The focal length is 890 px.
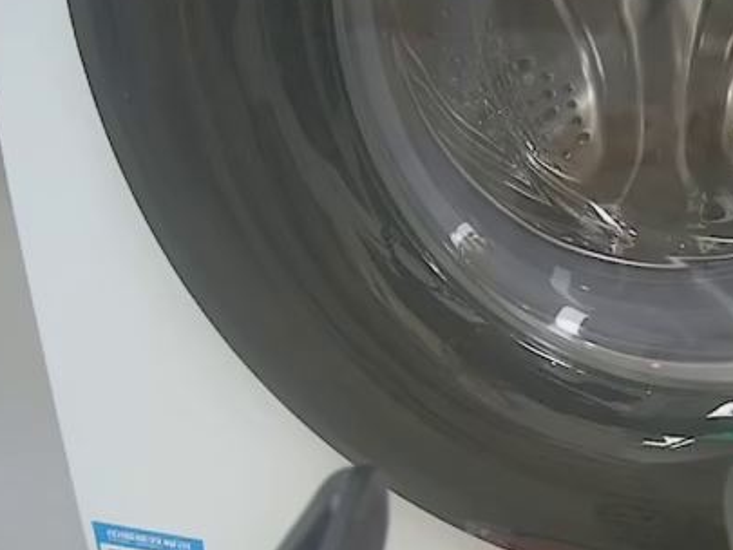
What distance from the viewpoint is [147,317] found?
0.465 meters

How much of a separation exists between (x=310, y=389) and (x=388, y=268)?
6.9 centimetres

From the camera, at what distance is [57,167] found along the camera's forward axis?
43.8 centimetres

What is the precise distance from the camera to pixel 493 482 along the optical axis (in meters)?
0.411

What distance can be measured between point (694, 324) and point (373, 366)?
0.151 meters

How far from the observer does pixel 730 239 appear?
15.77 inches

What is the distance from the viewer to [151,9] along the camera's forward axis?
35.4cm

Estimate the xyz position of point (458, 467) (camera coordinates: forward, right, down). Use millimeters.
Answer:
(413, 43, 91)

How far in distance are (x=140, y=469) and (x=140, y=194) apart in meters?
0.193

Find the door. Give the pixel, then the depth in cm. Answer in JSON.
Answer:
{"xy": [210, 169], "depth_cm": 38.0}

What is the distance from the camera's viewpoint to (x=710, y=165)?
1.298ft

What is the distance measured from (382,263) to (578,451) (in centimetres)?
12.4

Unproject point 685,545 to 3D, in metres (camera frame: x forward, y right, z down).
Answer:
(0.396, 0.150, 0.129)

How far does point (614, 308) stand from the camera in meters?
0.408

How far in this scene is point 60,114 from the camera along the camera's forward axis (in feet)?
1.395
